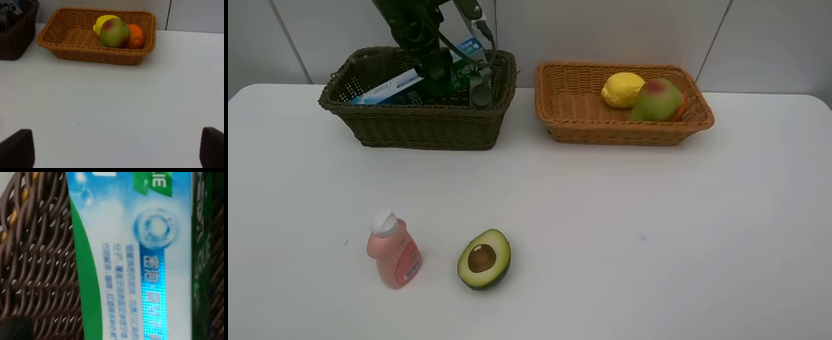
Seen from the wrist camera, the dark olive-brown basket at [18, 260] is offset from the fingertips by 6.2 cm to the left.
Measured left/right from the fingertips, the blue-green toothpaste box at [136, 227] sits 0.5 cm to the left.
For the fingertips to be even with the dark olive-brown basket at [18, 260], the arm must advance 6.1 cm.
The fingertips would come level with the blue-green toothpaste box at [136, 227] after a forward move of 1.1 cm.
